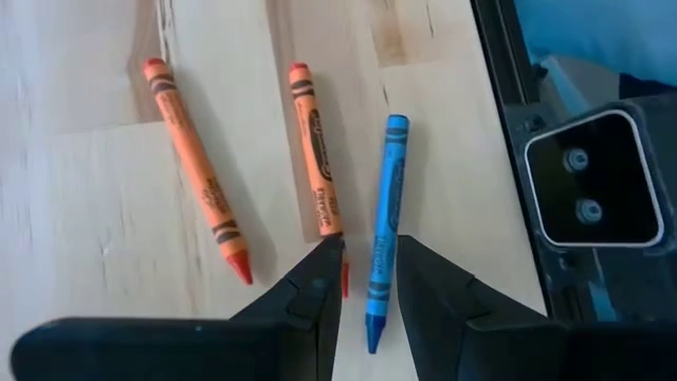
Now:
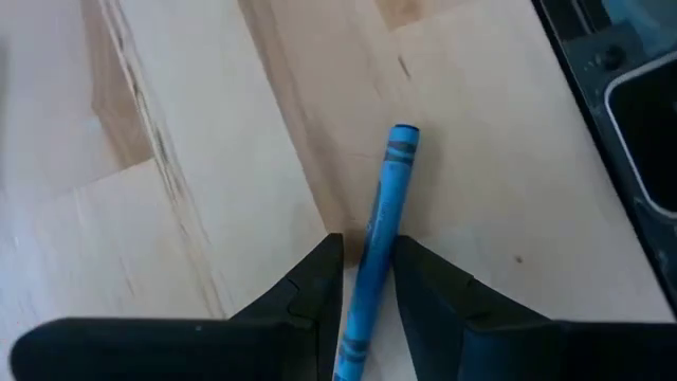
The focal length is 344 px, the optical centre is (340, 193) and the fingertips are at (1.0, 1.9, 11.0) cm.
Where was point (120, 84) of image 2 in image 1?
[154, 53]
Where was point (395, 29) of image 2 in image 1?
[384, 67]
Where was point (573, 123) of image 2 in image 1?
[503, 165]
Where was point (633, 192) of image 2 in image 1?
[534, 224]
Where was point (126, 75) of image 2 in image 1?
[161, 47]
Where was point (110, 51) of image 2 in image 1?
[153, 25]
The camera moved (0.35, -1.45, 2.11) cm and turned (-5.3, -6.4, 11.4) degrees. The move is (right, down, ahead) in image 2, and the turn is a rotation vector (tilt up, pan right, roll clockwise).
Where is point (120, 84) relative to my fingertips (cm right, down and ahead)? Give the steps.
In image 1: (154, 53)
Lens distortion: small
With the camera's turn undone = (154, 53) rotated by (5.3, 6.4, -11.4) degrees = (169, 60)
Parallax in x = 169 - 120 = 49 px
Pixels from centre = 169 - 340 = -171 px
Depth = (focal length * move right - pixels from centre * move ahead) / parallax = (344 * 0.35 - (-171) * 2.11) / 49 = (120.4 - (-360.81)) / 49 = 481.21 / 49 = 9.8 cm
Right of the camera = (x - centre x) * depth / focal length = (120 - 340) * 9.8 / 344 = -6.3 cm
Down from the camera = (y - centre y) * depth / focal length = (84 - 193) * 9.8 / 344 = -3.1 cm
Offset = (right, down, depth) - fingertips = (-6.3, -3.1, 9.8) - (1.0, 1.9, 11.0) = (-7.3, -5.0, -1.2) cm
Between the fingers? no
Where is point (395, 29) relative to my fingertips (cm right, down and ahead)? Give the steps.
In image 1: (384, 67)
Lens distortion: small, but the point shifts too little to triangulate reliably
Depth ~ 9.7 cm
Right of the camera = (x - centre x) * depth / focal length = (395 - 340) * 9.7 / 344 = 1.6 cm
Down from the camera = (y - centre y) * depth / focal length = (29 - 193) * 9.7 / 344 = -4.6 cm
Offset = (right, down, depth) - fingertips = (1.6, -4.6, 9.7) - (1.0, 1.9, 11.0) = (0.6, -6.5, -1.3) cm
Between the fingers? no
